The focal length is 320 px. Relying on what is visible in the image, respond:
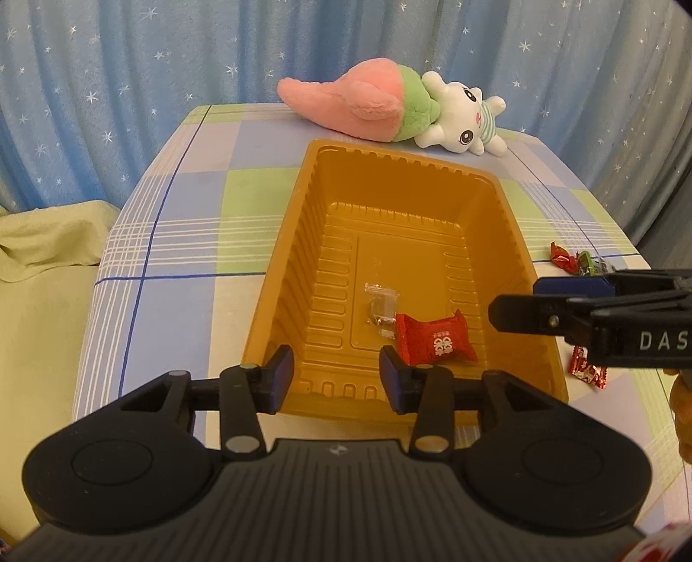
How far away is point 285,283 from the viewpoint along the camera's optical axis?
0.694ft

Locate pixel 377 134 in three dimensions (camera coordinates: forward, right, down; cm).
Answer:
(43.9, 5.9, -20.5)

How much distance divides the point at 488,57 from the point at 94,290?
84.6 centimetres

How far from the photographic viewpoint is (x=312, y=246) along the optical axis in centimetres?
27.8

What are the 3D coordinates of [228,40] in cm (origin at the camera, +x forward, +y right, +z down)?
(47.5, -21.0, -45.1)

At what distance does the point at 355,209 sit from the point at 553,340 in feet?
0.791

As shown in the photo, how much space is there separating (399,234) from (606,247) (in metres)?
0.369

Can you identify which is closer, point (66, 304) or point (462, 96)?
point (462, 96)

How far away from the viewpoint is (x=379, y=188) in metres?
0.339

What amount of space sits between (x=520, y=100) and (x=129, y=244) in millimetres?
832

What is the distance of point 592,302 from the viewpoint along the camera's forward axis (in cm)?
10.3

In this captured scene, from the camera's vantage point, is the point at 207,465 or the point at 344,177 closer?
the point at 207,465

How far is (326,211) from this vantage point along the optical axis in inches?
13.42

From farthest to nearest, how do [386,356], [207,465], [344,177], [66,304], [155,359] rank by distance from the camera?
[66,304] → [344,177] → [155,359] → [386,356] → [207,465]

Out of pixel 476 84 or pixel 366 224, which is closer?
pixel 366 224

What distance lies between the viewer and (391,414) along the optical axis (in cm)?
15.9

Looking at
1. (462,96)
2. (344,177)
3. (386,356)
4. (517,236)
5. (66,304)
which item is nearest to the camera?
(386,356)

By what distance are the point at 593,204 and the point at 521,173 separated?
6.79 inches

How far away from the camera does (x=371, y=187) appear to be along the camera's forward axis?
339 mm

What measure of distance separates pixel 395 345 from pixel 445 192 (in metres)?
0.183

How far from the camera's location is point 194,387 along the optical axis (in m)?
0.090

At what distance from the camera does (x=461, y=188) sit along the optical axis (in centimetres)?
32.9

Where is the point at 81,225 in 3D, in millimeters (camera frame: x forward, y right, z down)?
(575, -603, -116)
